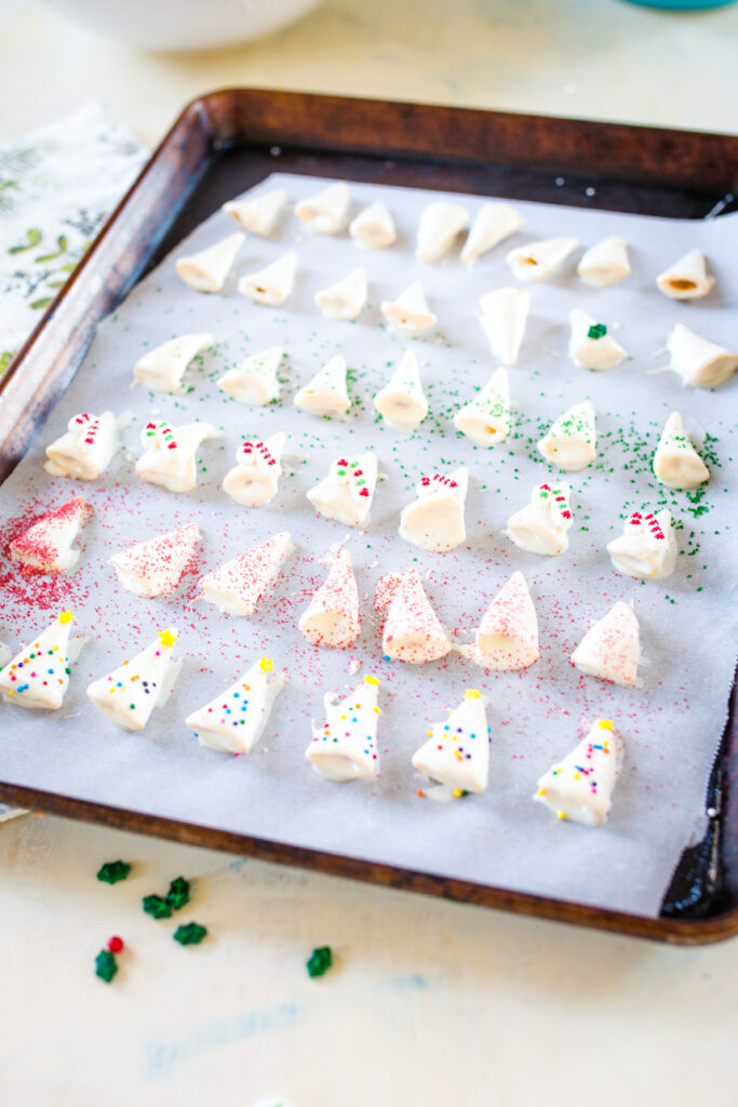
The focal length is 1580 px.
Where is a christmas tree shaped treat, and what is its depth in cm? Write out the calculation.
Location: (457, 750)
Endpoints: (441, 798), (475, 690)
Span in pixels = √((475 − 441)² + (798 − 690)²) = 113 px
True span ≈ 3.6 cm
Distance = focal length × true span / span in pixels = 1580 × 3.6 / 113 = 50.3 cm
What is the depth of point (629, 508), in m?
0.565
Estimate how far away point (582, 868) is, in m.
0.475
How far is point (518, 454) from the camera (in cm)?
58.5
